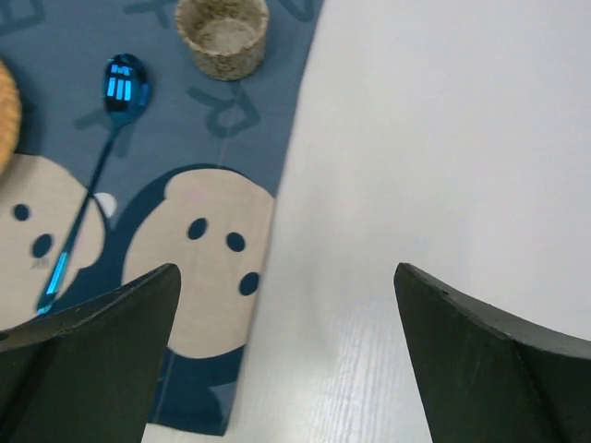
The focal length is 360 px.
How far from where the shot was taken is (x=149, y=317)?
11.8 centimetres

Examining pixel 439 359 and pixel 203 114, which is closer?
pixel 439 359

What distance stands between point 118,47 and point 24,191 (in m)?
0.144

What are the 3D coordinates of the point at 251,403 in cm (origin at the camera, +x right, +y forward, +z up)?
(-3.0, 24.9, -12.4)

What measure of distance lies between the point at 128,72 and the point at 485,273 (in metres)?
0.319

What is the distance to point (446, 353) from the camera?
0.333 feet

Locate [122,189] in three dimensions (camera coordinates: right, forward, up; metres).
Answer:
(-0.135, 0.280, 0.027)

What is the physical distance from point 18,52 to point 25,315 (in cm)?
22.1

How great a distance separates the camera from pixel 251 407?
24.8 centimetres

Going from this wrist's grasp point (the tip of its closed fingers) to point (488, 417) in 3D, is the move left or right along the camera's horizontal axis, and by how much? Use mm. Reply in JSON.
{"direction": "right", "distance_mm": 47}

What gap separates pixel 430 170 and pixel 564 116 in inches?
5.42

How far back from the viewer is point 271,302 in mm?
266

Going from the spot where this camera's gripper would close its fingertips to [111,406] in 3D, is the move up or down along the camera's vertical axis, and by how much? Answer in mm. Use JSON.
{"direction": "down", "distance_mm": 28}

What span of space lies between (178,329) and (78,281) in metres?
0.082

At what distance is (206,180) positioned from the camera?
285mm

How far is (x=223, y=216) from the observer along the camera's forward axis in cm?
27.8

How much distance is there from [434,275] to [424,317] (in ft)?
0.562

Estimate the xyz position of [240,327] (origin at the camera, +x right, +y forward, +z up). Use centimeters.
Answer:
(-3.9, 25.9, -7.4)

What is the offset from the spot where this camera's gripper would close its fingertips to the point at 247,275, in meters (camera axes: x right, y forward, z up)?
(-0.032, 0.119, -0.017)

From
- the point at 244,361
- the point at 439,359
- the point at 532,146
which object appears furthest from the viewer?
the point at 532,146

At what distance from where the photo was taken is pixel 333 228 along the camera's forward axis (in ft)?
0.924

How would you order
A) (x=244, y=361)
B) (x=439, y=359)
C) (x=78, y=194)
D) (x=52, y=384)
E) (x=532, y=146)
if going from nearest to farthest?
(x=52, y=384)
(x=439, y=359)
(x=244, y=361)
(x=78, y=194)
(x=532, y=146)

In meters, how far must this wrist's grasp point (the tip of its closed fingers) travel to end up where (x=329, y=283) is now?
0.128

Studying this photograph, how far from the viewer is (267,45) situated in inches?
12.48

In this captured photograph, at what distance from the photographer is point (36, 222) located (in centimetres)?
27.2

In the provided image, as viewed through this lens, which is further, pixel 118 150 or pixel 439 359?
pixel 118 150

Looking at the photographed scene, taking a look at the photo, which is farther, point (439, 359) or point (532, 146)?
point (532, 146)
